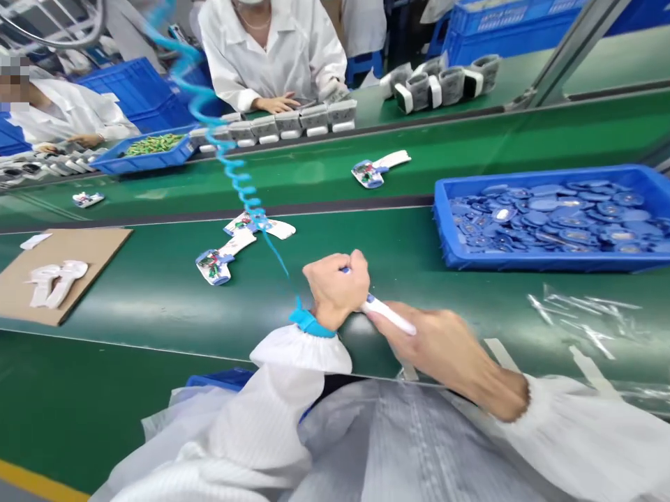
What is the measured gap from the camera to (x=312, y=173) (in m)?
1.083

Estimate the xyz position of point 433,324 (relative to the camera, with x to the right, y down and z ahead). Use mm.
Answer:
(96, 98, 238)

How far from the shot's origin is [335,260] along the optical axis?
0.283 meters

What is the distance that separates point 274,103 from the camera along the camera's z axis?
2.495ft

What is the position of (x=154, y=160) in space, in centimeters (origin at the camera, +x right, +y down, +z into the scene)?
(-58.6, -39.4, 61.9)

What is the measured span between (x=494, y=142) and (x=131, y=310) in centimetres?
104.9

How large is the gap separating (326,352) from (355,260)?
0.465 feet

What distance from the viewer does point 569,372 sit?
0.286m

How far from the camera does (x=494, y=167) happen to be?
762 millimetres

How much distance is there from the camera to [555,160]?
2.491 feet

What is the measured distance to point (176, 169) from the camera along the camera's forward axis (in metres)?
0.730

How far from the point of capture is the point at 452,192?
1.265ft

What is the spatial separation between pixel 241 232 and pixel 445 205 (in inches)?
14.57

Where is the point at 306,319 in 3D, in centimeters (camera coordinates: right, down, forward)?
(-3.6, 11.0, 26.3)

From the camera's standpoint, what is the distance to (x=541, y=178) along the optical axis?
37.3 cm

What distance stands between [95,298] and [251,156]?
0.724 metres
